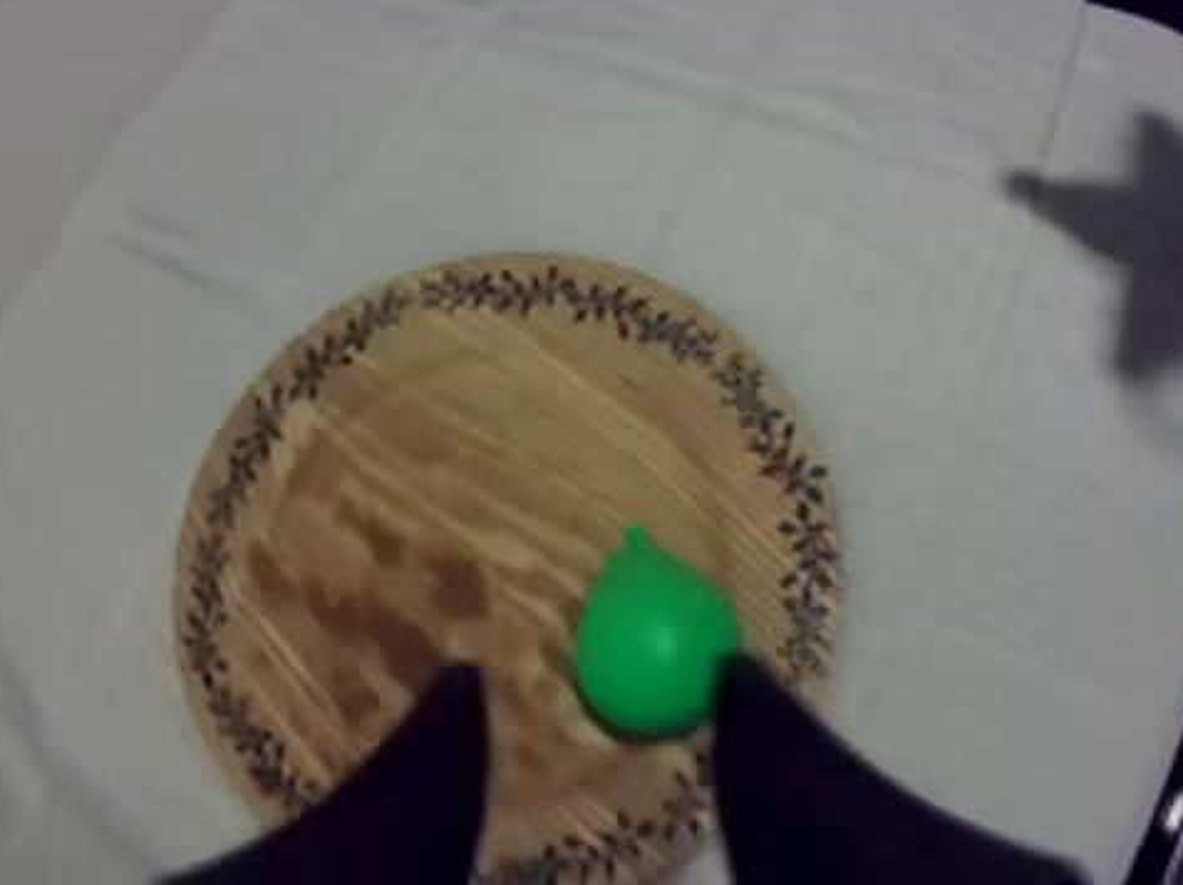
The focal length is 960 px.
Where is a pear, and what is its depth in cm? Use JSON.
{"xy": [655, 650], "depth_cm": 39.2}
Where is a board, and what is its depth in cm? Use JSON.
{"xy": [393, 499], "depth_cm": 47.6}
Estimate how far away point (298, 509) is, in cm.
48.4
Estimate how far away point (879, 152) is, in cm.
48.6
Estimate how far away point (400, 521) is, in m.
0.47
